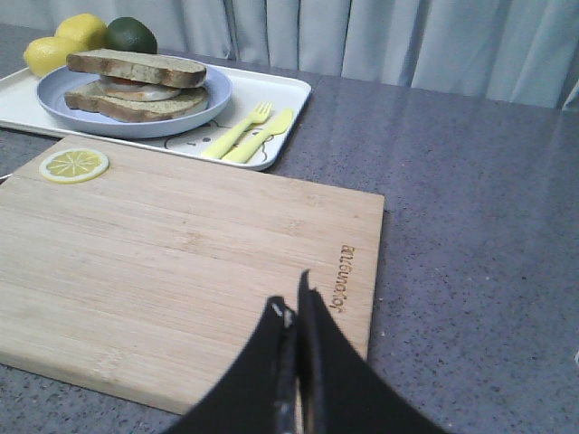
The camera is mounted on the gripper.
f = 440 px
Identify whichever of the tray at [292, 89] and the bread at [136, 67] lies farther from the camera. The tray.
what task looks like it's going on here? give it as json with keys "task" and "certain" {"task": "possibly handling or arranging food items around a board and a tray", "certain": false}
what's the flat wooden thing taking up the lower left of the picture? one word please board
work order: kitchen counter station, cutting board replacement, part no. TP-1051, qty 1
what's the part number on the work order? TP-1051
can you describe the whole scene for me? a light wooden board with a lemon slice at its far left corner sits on a dark speckled countertop. behind it is a white tray with a sandwich on a blue-grey plate, yellow-green utensils and some fruit. dark gripper fingers poke in from the bottom of the frame.
